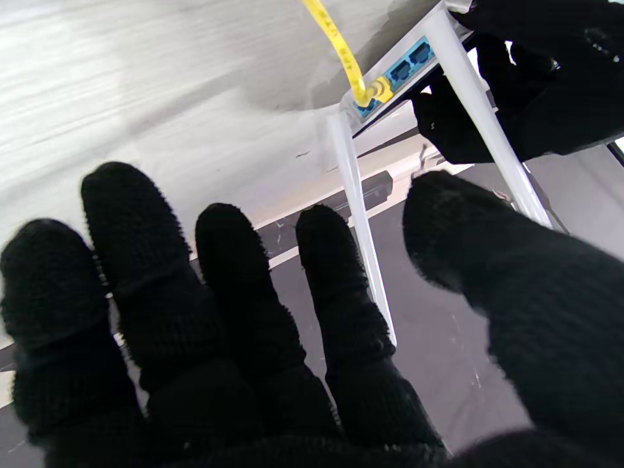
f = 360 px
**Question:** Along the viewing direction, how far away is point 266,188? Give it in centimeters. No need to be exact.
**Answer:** 45 cm

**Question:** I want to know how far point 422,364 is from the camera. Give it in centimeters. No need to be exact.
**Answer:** 53 cm

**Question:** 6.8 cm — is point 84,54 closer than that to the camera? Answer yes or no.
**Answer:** no

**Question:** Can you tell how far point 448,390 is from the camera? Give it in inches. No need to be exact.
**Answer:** 21 in

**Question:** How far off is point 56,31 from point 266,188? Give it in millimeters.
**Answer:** 325 mm

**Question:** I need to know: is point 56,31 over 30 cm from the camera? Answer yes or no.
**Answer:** no

